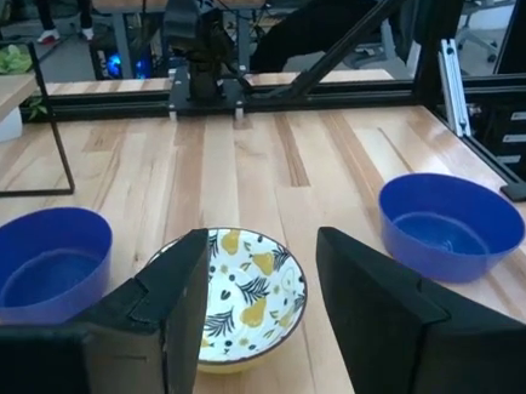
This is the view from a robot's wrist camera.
What advance is still needed to bring the fingertips level with the patterned bowl at x=228, y=291?
Answer:
~0.182 m
How much higher or lower than the tool line is the patterned bowl at x=228, y=291, as seen by the wrist camera?
Answer:
0.146 m down
The patterned bowl at x=228, y=291 sideways from the fingers: how far?
Answer:
0.013 m left
